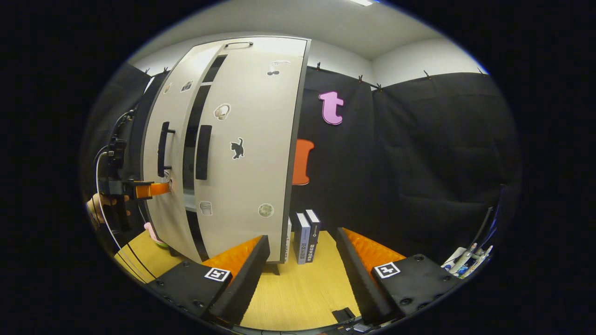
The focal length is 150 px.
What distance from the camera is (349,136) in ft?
2.856

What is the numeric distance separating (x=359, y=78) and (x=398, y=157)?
2.543 ft

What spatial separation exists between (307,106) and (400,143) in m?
0.625

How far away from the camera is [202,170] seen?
220 mm

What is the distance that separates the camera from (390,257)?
7.5cm

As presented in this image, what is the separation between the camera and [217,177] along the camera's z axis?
236 millimetres

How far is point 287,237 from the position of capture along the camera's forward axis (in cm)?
28.0

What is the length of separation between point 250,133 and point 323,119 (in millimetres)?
689

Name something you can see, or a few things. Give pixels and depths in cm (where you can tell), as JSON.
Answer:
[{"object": "table", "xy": [298, 293]}, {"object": "cabinet", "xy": [223, 140], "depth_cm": 23.5}]

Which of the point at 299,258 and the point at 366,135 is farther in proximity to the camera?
the point at 366,135

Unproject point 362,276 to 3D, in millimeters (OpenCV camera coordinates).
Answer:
(38, 71, 62)

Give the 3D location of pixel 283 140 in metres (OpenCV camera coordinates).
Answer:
(-0.027, -0.062, 0.260)

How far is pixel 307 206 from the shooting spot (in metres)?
0.851

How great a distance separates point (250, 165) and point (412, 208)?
33.74 inches

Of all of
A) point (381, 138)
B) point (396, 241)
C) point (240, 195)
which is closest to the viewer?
point (240, 195)

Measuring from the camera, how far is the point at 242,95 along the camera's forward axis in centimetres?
23.8

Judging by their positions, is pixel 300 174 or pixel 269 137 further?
pixel 300 174

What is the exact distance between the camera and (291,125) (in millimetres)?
261
